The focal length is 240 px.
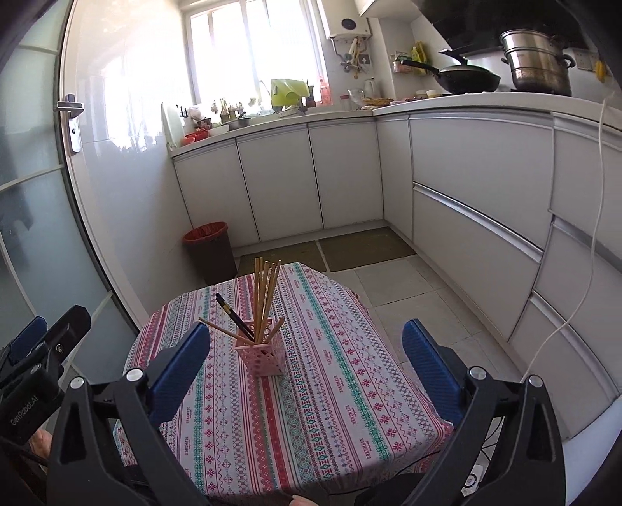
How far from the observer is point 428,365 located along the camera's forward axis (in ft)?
0.264

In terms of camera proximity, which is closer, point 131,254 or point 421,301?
point 131,254

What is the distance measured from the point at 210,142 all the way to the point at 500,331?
1567mm

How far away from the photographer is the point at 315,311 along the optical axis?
0.597 m

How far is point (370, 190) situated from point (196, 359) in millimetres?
1452

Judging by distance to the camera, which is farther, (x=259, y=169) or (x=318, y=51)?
(x=318, y=51)

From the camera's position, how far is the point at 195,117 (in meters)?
1.477

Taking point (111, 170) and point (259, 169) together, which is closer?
point (111, 170)

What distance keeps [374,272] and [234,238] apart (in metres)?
0.857

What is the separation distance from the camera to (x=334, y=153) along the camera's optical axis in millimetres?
1270

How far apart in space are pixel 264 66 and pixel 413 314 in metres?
2.001

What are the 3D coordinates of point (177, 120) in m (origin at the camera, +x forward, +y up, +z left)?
(1.193, 0.877, 0.830)

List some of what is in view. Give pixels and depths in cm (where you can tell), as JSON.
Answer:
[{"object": "white cable", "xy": [594, 234]}, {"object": "wooden chopsticks", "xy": [266, 292], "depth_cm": 42.8}]

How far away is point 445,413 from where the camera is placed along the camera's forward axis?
6.1cm

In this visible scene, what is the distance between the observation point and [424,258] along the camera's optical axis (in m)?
1.133

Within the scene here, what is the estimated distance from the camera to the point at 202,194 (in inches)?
50.60

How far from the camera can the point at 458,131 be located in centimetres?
58.6

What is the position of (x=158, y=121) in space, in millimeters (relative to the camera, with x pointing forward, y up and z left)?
(980, 746, 815)
